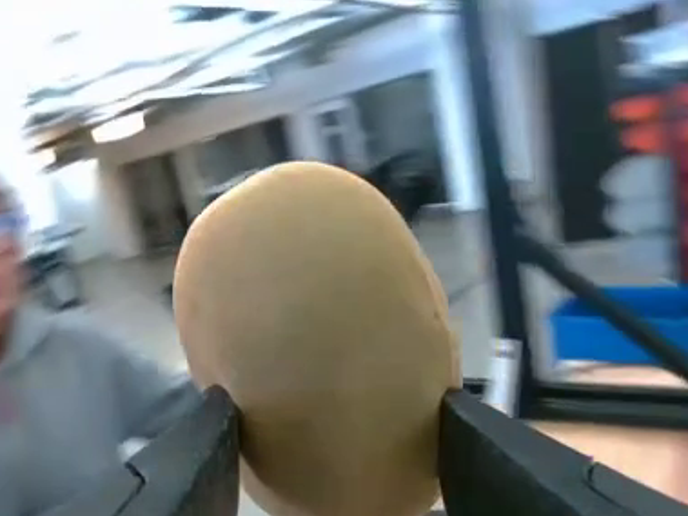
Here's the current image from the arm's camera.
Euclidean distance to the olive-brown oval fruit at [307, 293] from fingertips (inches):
1
